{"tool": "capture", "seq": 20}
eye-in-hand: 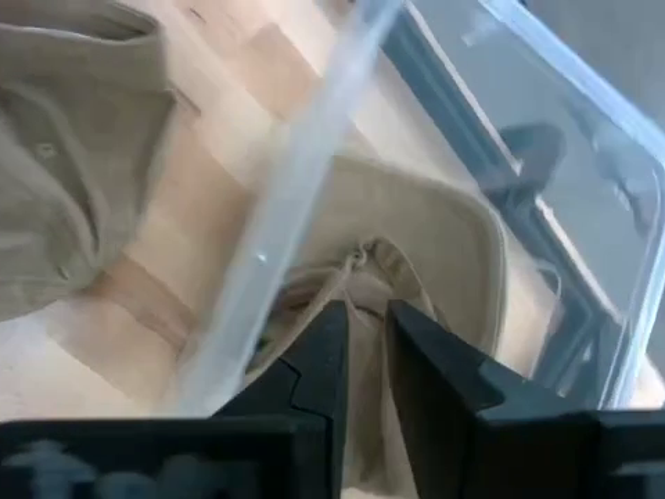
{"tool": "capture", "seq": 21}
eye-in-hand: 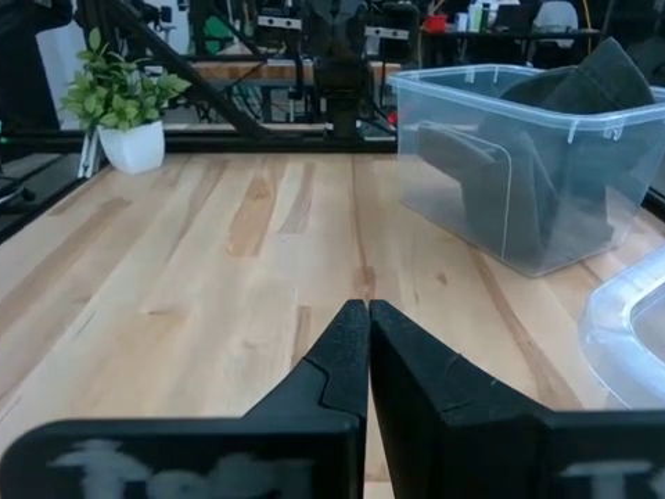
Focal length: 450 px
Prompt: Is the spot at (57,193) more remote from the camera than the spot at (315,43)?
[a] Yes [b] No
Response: a

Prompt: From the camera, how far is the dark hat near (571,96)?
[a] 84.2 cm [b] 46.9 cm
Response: b

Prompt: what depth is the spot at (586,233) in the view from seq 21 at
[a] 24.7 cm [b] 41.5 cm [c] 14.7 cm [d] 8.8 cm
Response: b

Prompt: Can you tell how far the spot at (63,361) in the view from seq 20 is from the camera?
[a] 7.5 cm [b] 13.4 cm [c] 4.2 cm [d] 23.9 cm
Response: d

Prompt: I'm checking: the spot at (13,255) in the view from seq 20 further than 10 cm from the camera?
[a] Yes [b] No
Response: a

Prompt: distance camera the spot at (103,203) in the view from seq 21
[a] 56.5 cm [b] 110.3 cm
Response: a

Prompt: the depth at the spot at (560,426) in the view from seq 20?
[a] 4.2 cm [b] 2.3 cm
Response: a

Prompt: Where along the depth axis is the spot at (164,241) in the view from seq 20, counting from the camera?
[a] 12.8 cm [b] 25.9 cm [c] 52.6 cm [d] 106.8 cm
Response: b

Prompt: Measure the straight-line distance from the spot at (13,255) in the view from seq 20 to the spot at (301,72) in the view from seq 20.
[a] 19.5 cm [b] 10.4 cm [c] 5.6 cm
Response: a

